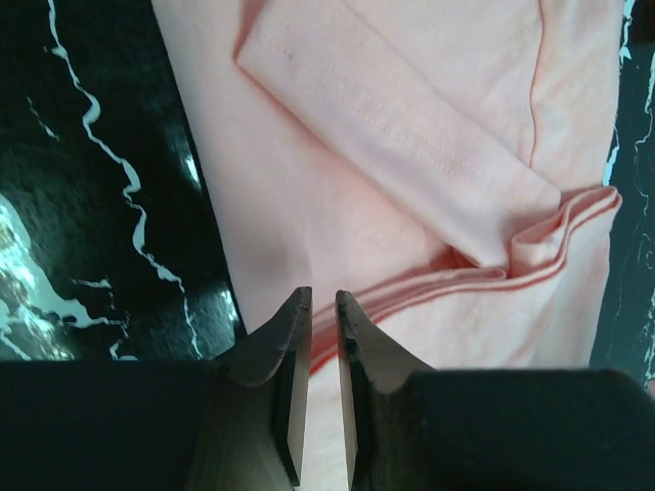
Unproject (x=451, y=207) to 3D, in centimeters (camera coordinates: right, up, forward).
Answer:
(5.7, 1.9, 18.4)

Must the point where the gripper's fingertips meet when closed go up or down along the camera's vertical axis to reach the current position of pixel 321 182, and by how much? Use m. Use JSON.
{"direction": "up", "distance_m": 0.046}

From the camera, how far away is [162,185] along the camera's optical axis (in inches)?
5.31

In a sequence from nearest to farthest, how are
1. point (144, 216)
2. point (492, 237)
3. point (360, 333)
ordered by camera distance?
point (360, 333), point (144, 216), point (492, 237)

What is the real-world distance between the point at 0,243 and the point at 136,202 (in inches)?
1.56

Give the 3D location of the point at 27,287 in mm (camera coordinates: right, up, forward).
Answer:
(-95, -12, 124)

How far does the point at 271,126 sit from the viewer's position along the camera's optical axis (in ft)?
0.479

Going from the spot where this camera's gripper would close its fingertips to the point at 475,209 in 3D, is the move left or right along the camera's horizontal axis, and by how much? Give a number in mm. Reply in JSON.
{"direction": "right", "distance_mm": 72}

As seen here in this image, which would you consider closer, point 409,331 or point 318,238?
point 318,238

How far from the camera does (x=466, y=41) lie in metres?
0.171

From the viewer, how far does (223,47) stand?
13.1 centimetres

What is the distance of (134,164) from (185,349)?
0.073 m

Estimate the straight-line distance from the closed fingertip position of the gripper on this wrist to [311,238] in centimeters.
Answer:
3.0

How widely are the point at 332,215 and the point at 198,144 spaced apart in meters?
0.060

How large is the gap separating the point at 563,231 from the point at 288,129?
154mm

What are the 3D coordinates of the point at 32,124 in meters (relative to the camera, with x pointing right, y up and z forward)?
(-0.085, 0.036, 0.113)

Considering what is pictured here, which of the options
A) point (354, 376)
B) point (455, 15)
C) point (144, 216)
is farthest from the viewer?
point (455, 15)

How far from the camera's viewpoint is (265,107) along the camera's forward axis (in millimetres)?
143

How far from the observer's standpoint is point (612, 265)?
0.994 feet

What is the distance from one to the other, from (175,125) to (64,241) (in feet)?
0.168

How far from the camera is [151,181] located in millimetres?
133

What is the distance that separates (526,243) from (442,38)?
10.5 cm

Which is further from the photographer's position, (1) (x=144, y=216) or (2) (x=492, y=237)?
(2) (x=492, y=237)

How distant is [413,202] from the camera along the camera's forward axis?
0.175 metres

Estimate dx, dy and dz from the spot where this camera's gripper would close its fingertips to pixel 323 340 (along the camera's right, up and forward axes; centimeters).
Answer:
(0.0, -2.1, 2.7)

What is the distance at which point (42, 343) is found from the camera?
0.430 feet

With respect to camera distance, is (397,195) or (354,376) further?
(397,195)
